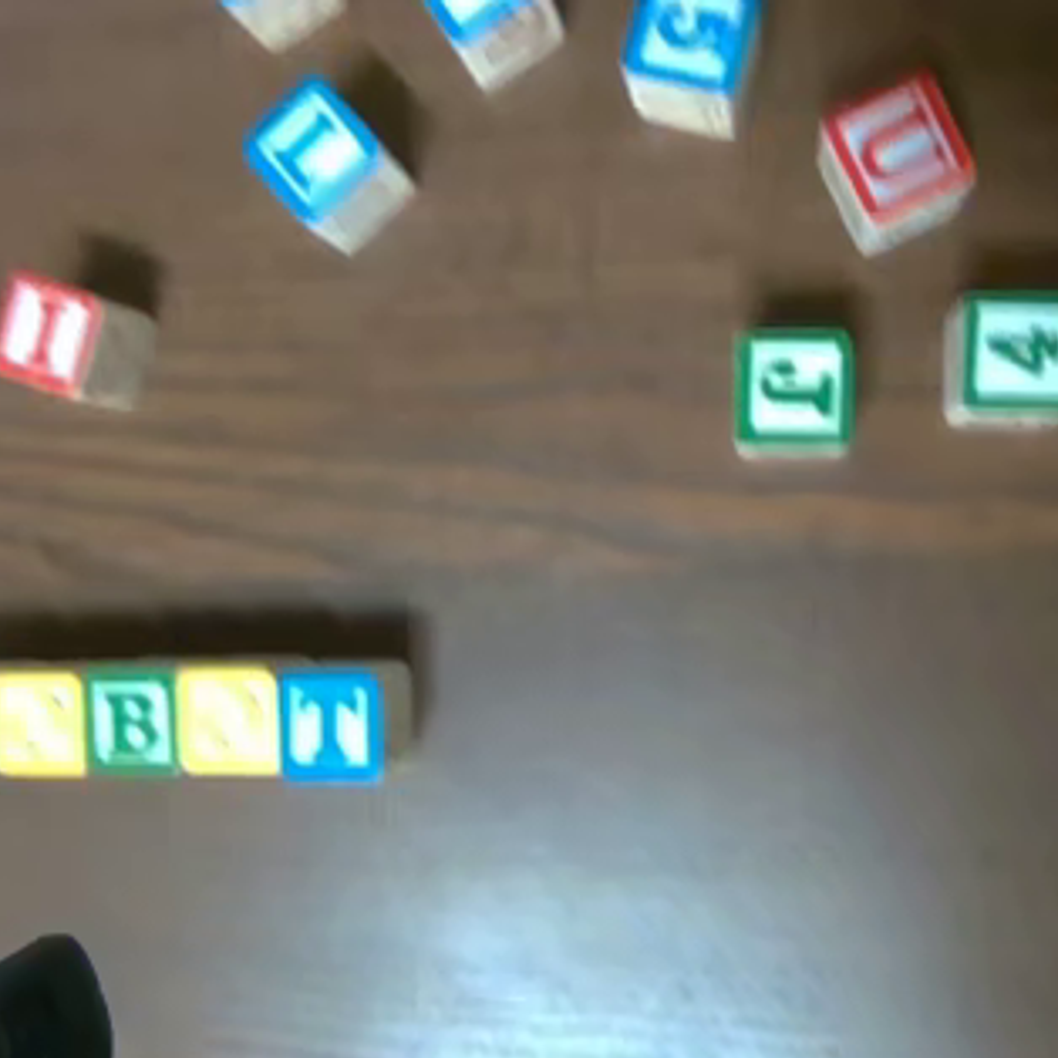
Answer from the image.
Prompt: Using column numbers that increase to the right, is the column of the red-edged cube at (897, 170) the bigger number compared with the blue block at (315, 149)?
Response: Yes.

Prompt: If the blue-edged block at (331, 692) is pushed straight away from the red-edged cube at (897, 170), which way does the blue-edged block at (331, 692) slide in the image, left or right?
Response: Left.

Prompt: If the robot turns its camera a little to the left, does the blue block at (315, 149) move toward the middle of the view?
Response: Yes.

